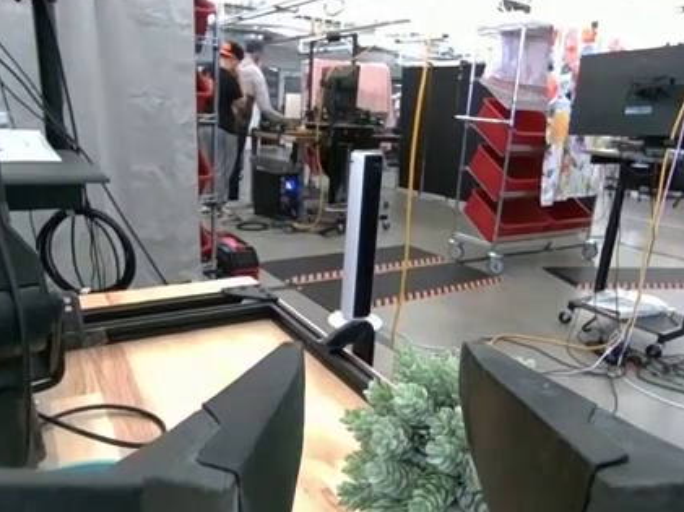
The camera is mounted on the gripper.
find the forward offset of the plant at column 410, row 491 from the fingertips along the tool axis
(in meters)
Approximately 0.112 meters.
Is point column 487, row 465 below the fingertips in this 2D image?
Yes.
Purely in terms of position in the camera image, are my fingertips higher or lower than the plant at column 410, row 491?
Higher.
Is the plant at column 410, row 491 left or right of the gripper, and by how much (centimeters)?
Right: 2.9 centimeters.
